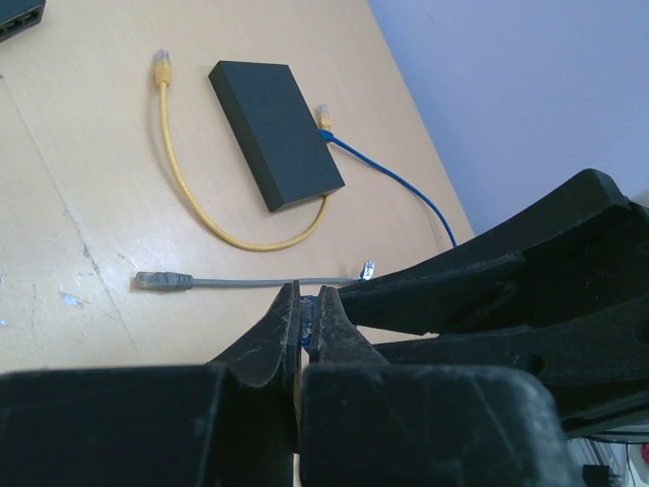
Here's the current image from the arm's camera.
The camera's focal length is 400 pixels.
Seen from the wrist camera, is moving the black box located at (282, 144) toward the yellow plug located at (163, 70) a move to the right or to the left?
Left
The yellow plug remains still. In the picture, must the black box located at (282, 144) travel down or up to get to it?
Up
